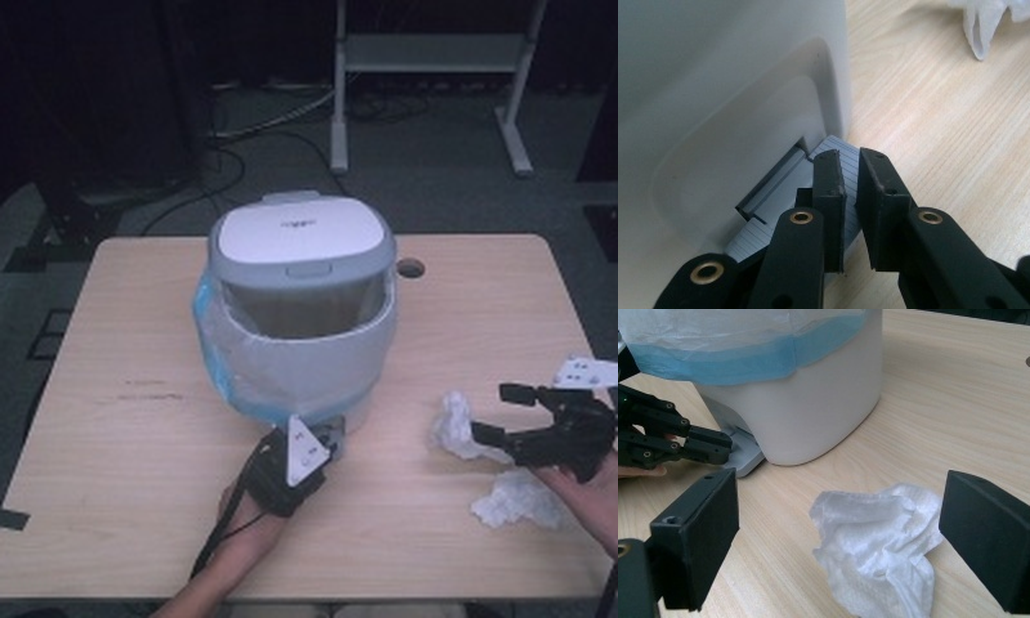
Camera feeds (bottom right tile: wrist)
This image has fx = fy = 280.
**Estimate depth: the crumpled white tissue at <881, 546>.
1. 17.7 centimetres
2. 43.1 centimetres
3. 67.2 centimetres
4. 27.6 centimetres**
1

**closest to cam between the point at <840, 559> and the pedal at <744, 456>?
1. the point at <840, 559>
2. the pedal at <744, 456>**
1

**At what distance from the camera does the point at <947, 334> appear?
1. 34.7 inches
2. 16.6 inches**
2

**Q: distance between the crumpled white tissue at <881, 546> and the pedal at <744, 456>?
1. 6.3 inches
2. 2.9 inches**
1

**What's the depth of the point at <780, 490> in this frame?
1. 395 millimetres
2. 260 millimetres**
2

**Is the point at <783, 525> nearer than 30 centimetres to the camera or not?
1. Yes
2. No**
1

